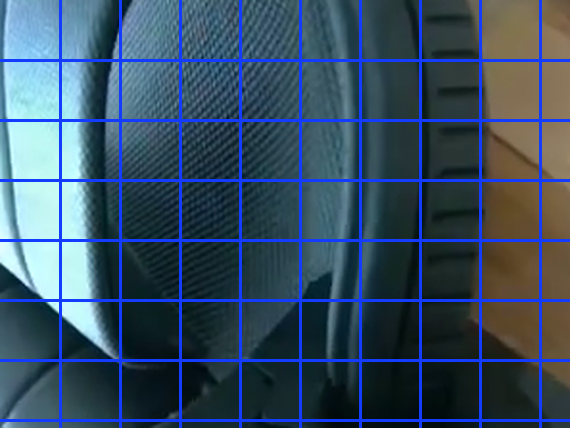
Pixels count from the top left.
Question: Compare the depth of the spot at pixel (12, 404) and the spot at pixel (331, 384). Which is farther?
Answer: spot at pixel (12, 404)

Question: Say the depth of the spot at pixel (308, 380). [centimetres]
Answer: 7.0

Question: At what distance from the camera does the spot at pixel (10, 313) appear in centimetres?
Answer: 14.5

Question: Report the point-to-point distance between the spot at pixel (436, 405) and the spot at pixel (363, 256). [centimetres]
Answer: 2.1

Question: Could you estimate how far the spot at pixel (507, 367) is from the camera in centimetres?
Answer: 7.2

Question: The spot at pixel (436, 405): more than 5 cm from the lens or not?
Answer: Yes

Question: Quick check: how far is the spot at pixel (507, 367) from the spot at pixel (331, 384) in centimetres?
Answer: 2.1

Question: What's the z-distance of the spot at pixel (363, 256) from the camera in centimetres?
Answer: 7.2

